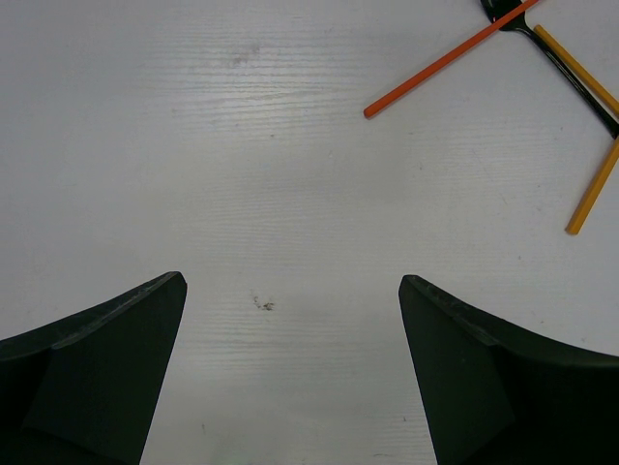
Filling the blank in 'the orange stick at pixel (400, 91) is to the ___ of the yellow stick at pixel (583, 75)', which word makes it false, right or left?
right
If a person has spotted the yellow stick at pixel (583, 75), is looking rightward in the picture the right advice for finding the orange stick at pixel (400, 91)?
no
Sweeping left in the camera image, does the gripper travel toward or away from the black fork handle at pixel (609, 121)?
away from
